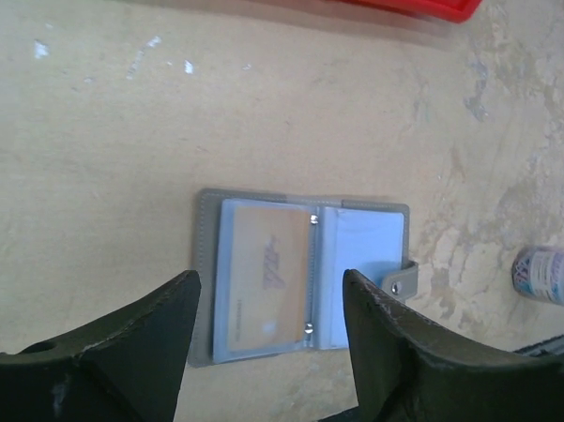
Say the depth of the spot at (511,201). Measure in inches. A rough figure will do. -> 15 inches
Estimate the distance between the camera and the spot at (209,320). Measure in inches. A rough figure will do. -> 8 inches
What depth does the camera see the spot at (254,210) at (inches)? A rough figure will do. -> 9 inches
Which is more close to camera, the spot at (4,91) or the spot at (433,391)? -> The spot at (433,391)
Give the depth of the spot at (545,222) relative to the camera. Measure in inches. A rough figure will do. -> 16 inches
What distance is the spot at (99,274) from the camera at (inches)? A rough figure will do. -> 7 inches
